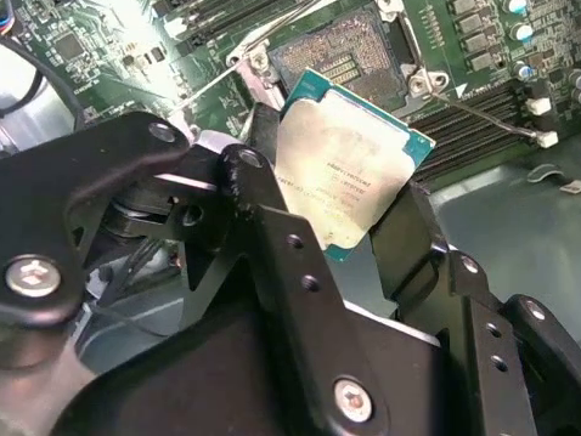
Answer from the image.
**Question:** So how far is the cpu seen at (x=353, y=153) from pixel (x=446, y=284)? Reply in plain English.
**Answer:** Measured point to point, the cpu seen at (x=353, y=153) and pixel (x=446, y=284) are 4.9 cm apart.

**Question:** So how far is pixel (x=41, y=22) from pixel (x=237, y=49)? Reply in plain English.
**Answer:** Pixel (x=41, y=22) and pixel (x=237, y=49) are 10.1 cm apart.

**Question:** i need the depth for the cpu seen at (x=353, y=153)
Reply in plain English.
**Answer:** Along the camera's viewing axis, the cpu seen at (x=353, y=153) is 14.1 cm out.

